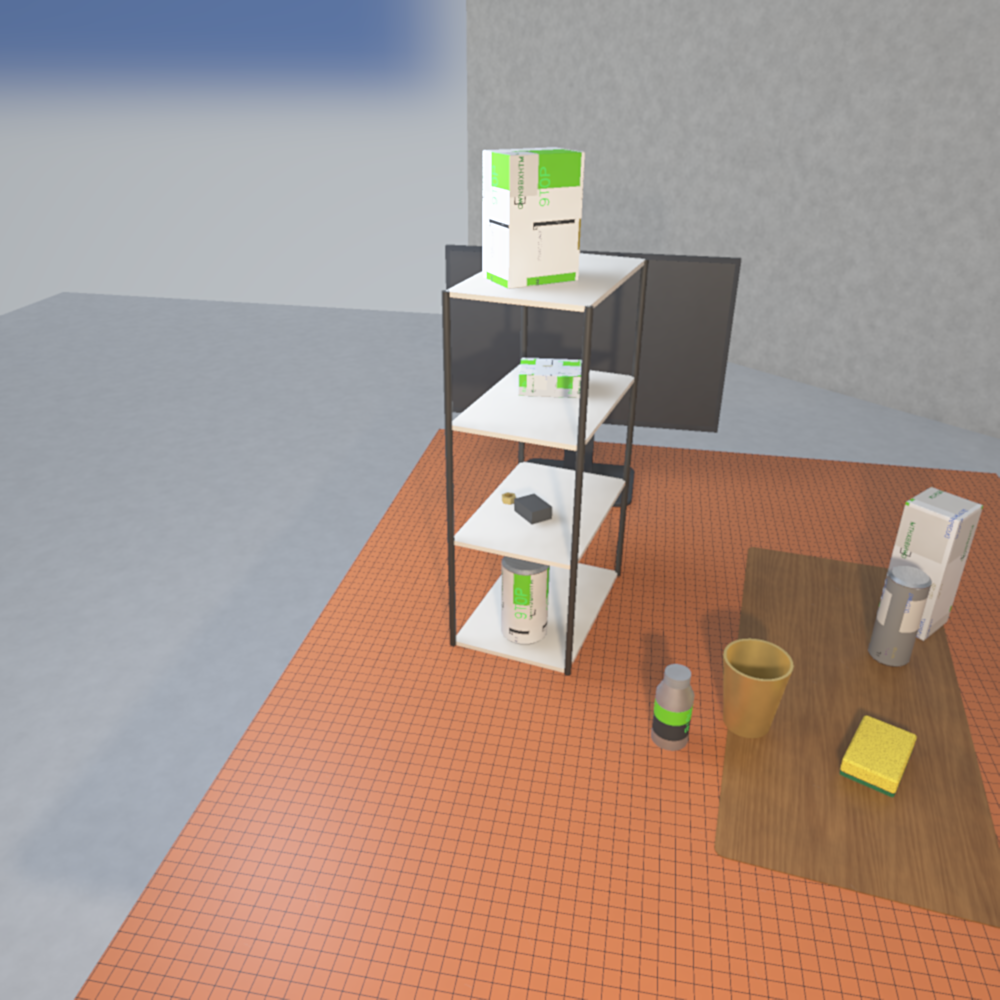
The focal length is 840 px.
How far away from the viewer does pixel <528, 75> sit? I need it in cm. 529.0 centimeters.
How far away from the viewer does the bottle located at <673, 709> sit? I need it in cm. 97.7 centimeters.
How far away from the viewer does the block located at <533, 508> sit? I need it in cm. 114.5 centimeters.
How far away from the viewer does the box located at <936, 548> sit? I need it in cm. 114.4 centimeters.
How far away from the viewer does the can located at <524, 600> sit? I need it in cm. 113.6 centimeters.
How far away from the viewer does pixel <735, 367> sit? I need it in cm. 475.1 centimeters.
